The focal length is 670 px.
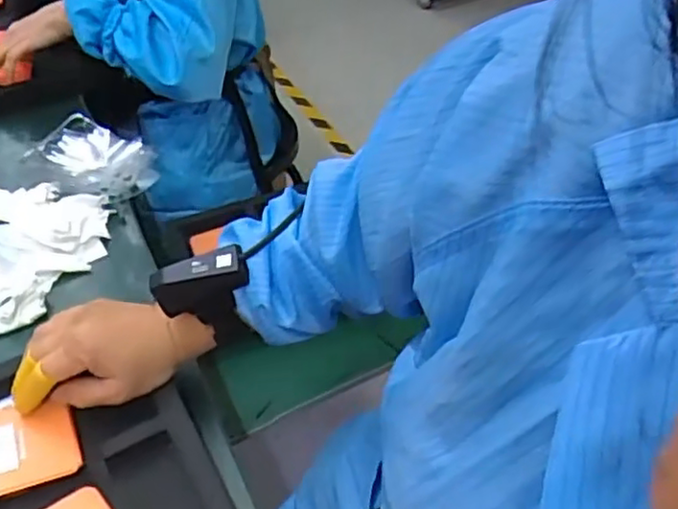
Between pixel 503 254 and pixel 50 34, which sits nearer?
pixel 503 254

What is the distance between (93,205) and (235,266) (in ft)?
1.08

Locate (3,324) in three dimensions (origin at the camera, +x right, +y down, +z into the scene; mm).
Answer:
(-313, 65, 611)

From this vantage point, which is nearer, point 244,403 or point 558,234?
point 558,234

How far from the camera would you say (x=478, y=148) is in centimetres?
27.5

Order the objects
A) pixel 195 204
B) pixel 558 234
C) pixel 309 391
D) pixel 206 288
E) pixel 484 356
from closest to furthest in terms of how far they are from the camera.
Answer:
pixel 558 234
pixel 484 356
pixel 206 288
pixel 309 391
pixel 195 204

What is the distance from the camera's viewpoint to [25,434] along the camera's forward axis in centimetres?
51.0

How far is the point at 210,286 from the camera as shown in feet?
1.58

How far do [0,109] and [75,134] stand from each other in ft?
0.50

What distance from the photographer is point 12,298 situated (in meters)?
0.62

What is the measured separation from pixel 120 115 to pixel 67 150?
0.30 m

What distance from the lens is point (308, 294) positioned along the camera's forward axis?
0.48m

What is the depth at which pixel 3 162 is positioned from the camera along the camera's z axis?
2.605 feet

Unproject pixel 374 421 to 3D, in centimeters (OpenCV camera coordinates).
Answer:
(2.9, 13.8, 56.4)

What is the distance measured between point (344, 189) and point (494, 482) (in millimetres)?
234

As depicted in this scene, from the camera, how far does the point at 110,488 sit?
0.49 meters

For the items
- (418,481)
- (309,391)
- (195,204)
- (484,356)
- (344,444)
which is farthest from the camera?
(195,204)

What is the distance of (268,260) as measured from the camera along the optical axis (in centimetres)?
48.3

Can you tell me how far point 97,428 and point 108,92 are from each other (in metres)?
0.68

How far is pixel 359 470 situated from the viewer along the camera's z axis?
54.1 centimetres

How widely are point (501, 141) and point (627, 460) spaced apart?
12.3 centimetres

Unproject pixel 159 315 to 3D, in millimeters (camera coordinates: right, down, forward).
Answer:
(-134, 46, 496)

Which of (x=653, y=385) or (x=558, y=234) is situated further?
(x=558, y=234)
